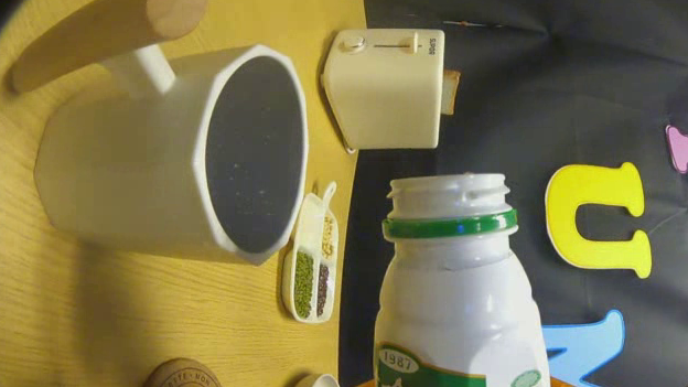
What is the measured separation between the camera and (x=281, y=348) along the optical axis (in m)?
0.37

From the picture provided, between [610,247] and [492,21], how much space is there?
2.580ft

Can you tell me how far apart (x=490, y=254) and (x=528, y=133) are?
851 mm

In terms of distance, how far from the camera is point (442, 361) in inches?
3.13

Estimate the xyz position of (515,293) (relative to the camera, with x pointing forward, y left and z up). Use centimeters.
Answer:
(8.5, -4.5, -3.1)

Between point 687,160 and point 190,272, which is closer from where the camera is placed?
point 190,272

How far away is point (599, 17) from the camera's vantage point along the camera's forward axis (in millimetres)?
732

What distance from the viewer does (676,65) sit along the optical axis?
77.0cm

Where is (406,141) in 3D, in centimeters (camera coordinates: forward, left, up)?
(58.5, -9.8, 9.8)

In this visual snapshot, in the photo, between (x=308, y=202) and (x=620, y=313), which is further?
(x=620, y=313)

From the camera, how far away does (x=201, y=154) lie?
93 millimetres

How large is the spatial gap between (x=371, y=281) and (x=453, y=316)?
26.83 inches

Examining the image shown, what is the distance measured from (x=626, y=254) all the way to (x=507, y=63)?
2.244 feet

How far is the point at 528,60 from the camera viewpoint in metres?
0.89

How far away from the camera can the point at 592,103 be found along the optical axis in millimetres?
811

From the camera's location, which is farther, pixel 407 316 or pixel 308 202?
pixel 308 202

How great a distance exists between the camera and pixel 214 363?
248 millimetres

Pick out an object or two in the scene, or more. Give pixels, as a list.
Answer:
- yellow wooden counter (89, 323)
- wooden handle (119, 21)
